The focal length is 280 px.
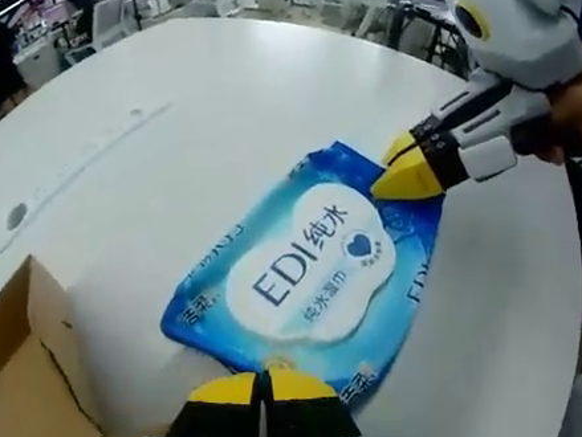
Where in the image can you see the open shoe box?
[9,421]

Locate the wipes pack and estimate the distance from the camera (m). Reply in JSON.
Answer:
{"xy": [313, 273], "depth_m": 0.149}

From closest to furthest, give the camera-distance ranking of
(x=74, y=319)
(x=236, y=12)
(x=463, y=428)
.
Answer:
1. (x=463, y=428)
2. (x=74, y=319)
3. (x=236, y=12)

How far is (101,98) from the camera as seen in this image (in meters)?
0.369

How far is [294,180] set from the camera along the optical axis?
0.609 ft

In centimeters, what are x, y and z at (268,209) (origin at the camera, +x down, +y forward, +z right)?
(-0.5, 17.1, -1.4)

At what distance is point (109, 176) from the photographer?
248 mm

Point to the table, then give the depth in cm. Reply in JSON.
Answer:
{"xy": [174, 103], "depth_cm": 33.0}

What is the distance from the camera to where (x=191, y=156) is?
0.859ft

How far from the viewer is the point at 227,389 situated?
8.1cm

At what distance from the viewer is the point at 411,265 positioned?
0.158 m

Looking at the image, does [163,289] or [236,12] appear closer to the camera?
[163,289]

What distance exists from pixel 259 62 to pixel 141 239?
0.349 m

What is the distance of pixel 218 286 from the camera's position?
0.462 ft

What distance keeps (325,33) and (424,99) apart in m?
0.324

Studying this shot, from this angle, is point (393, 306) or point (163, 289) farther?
point (163, 289)

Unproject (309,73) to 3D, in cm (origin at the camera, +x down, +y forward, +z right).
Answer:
(-21.9, 38.3, 3.2)

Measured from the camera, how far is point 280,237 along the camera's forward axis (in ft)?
0.524

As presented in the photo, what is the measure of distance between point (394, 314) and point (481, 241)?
14.2 cm

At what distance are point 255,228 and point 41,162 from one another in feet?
1.180
